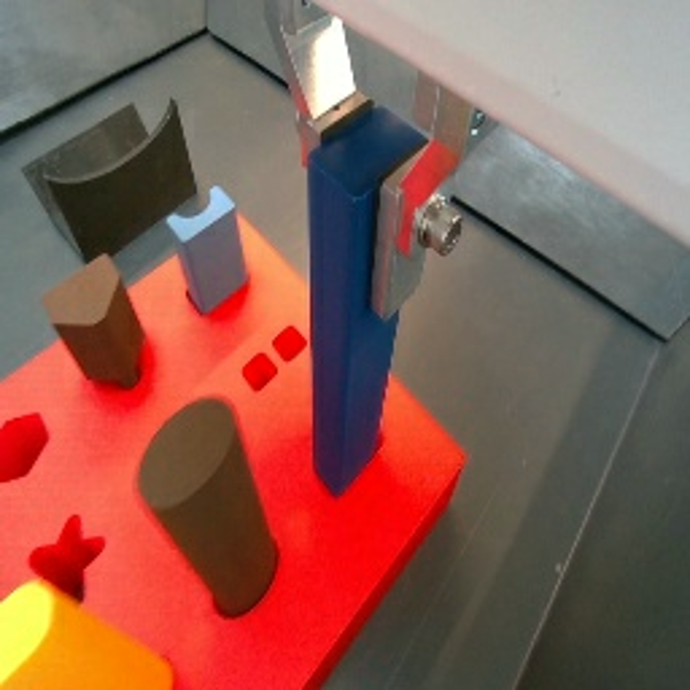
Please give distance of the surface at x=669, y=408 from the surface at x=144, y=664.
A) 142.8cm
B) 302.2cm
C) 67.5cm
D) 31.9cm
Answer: D
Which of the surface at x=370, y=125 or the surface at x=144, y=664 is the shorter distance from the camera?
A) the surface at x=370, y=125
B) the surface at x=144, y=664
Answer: A
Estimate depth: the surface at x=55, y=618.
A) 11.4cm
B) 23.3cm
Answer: A
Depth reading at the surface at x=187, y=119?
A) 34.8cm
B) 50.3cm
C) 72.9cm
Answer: B
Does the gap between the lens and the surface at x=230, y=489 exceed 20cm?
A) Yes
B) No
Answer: B
